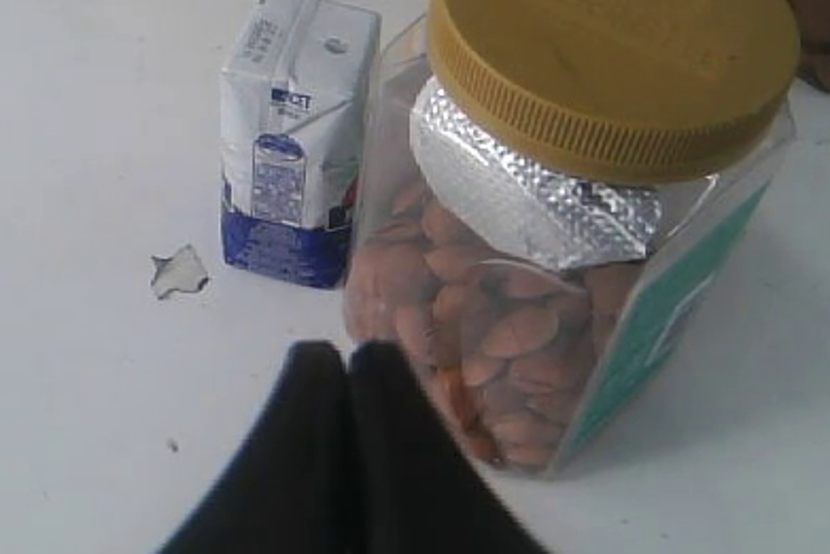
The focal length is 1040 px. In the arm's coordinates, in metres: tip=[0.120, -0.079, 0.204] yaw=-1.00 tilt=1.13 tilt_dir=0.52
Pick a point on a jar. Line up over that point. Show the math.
Jar: pixel (589, 164)
Where the gripper would land: below the image
Error right in the image ≈ 0.065 m
Error up in the image ≈ 0.105 m
Image right, in the arm's axes = (cos(yaw), sin(yaw)) = (cos(-1.00), sin(-1.00)) = (0.540, -0.841)
Image up, in the arm's axes = (-sin(yaw), cos(yaw)) = (0.841, 0.540)
Move = error right · image right + error up · image up = 0.065 · (0.540, -0.841) + 0.105 · (0.841, 0.540) = (0.123, 0.002) m
Target = tip + move = (0.120, -0.079) + (0.123, 0.002) = (0.243, -0.077) m
Distance to move = √(0.123² + 0.002²) = 0.123 m
Lined up before the move (within 0.02 m)? 0.123 ≥ 0.02, so no
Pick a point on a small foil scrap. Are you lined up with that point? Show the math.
Small foil scrap: pixel (175, 270)
Where the gripper would land: below the image
Error right in the image ≈ -0.039 m
Error up in the image ≈ 0.172 m
Image right, in the arm's axes = (cos(yaw), sin(yaw)) = (cos(-1.00), sin(-1.00)) = (0.540, -0.841)
Image up, in the arm's axes = (-sin(yaw), cos(yaw)) = (0.841, 0.540)
Move = error right · image right + error up · image up = -0.039 · (0.540, -0.841) + 0.172 · (0.841, 0.540) = (0.124, 0.126) m
Target = tip + move = (0.120, -0.079) + (0.124, 0.126) = (0.244, 0.047) m
Distance to move = √(0.124² + 0.126²) = 0.177 m
Lined up (within 0.02 m)? 0.177 ≥ 0.02, so no
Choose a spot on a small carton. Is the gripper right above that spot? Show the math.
Small carton: pixel (296, 132)
Where the gripper would land: below the image
Error right in the image ≈ -0.001 m
Error up in the image ≈ 0.169 m
Image right, in the arm's axes = (cos(yaw), sin(yaw)) = (cos(-1.00), sin(-1.00)) = (0.540, -0.841)
Image up, in the arm's axes = (-sin(yaw), cos(yaw)) = (0.841, 0.540)
Move = error right · image right + error up · image up = -0.001 · (0.540, -0.841) + 0.169 · (0.841, 0.540) = (0.142, 0.092) m
Target = tip + move = (0.120, -0.079) + (0.142, 0.092) = (0.262, 0.013) m
Distance to move = √(0.142² + 0.092²) = 0.169 m
Lined up (within 0.02 m)? 0.169 ≥ 0.02, so no
